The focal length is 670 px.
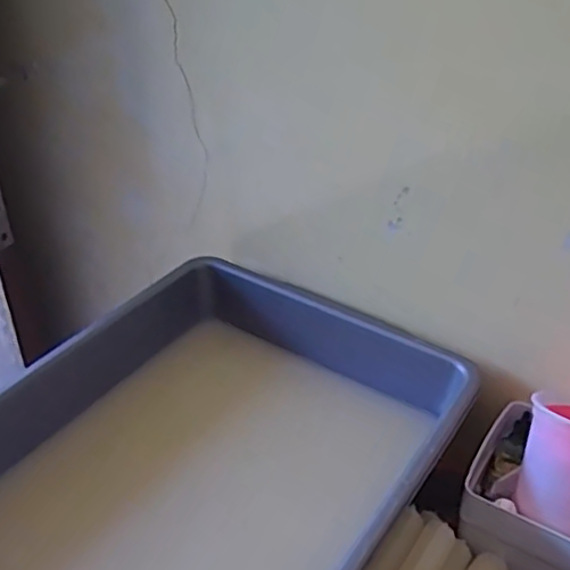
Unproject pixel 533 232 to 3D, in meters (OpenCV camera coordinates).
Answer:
(0.178, -0.036, 0.486)

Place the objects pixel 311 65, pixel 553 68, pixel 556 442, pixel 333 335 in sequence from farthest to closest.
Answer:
pixel 333 335, pixel 311 65, pixel 556 442, pixel 553 68

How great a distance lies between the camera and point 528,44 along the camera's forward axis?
421 millimetres

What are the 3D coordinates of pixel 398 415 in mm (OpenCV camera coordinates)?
(115, 133, 670)

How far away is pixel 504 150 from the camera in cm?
46.2

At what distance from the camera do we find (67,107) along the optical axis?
0.705m

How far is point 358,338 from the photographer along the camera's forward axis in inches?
25.41

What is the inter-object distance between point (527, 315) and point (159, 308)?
0.320 metres

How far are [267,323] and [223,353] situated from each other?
5.1cm

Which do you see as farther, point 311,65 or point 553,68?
point 311,65

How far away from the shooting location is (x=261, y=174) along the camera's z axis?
2.001ft

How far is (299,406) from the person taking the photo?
2.127 feet

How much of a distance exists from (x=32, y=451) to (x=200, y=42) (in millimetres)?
360

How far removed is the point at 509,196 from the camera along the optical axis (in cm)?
48.1

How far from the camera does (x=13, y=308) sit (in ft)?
2.474

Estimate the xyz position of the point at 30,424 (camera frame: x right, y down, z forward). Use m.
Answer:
(-0.201, 0.111, 0.526)

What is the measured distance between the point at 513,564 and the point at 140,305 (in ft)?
1.221

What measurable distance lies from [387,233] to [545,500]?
23.9 centimetres

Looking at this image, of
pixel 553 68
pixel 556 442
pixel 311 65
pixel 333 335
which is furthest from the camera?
pixel 333 335

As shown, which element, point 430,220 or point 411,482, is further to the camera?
point 430,220

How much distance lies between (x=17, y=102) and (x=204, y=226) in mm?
219

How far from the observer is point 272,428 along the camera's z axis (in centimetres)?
63.8
